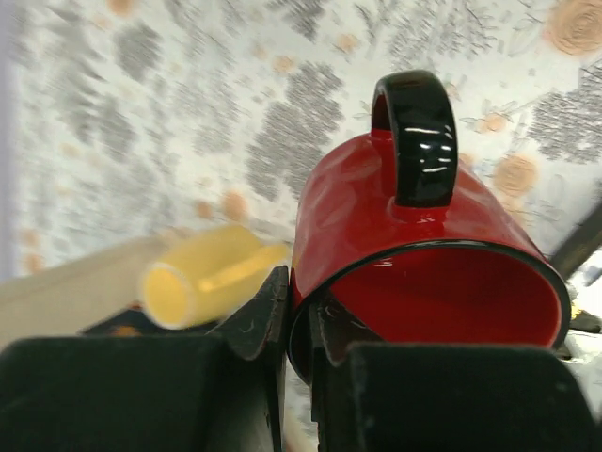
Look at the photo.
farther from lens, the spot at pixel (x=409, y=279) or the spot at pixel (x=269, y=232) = The spot at pixel (x=269, y=232).
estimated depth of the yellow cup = 0.29 m.
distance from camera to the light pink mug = Not visible.
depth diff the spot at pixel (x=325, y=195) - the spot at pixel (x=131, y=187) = -0.29 m.
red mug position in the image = (x=376, y=207)
